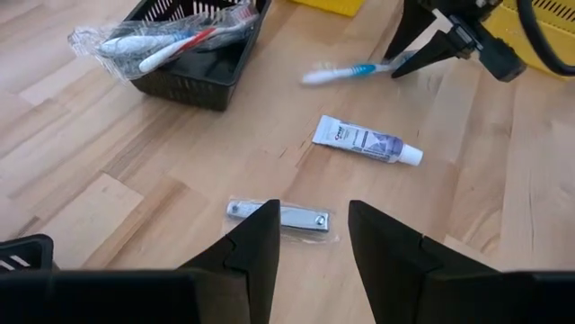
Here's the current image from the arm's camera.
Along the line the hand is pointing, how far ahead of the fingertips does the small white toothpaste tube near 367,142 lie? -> 164 millimetres.
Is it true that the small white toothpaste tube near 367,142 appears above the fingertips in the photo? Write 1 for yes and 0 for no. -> 1.
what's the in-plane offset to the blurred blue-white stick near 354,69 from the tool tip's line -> Right: 63 millimetres; up: 44 millimetres.
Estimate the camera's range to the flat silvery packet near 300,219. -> 224 millimetres.
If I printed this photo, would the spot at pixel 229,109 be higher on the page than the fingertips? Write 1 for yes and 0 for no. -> 1.
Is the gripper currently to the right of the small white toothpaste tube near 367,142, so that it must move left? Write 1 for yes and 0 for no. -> 0
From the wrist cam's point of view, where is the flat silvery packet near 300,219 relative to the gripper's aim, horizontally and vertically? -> Left: 2 millimetres; down: 60 millimetres.
